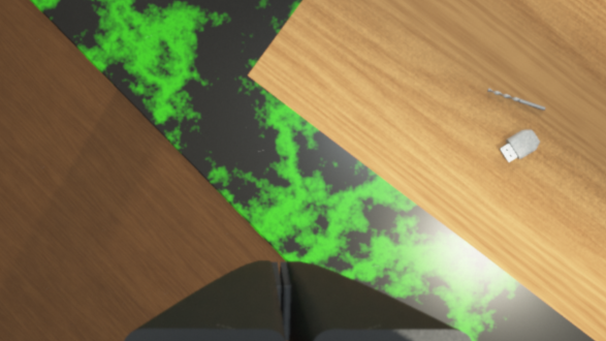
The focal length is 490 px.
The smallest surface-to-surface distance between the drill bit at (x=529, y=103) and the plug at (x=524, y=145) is 1.9 centimeters.
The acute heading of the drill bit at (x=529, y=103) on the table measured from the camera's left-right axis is 20°.
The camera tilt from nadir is 6°.
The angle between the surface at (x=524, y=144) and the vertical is 90°.
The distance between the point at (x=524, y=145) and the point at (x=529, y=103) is 3.6 centimeters.
